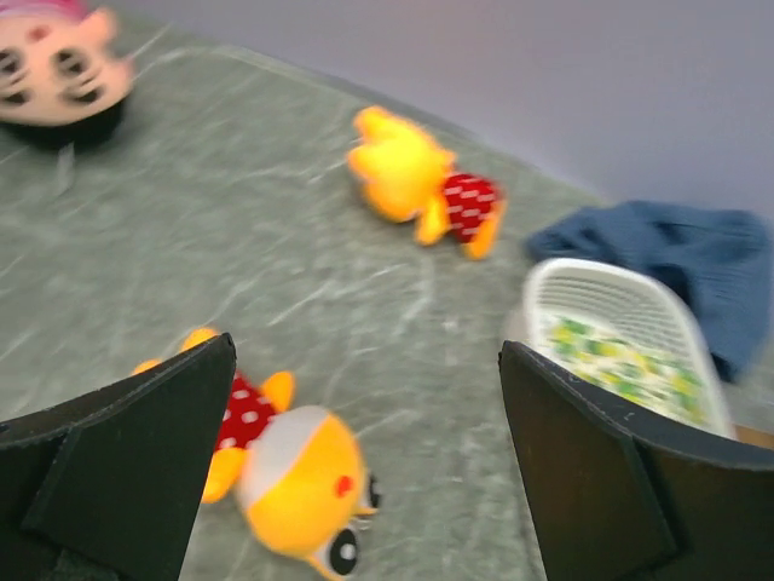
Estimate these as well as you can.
Query: L/R offset to the orange plush toy near 294,465 from the tips, in centimetres? Number only. Use signs: + is right.
Result: -5.6
Query: how far is the pink-clad doll off the gripper centerline, left or right, in centimetres? Number only. Use signs: + is right.
Result: -25.3
Query: How far does the hand have to reach forward to get level with the pink-clad doll, in centimetres? Number only.
Result: 27.9
Query: What's the along-axis gap between the gripper tips and the orange plush toy near 294,465, in centimetres? Number only.
Result: 3.1
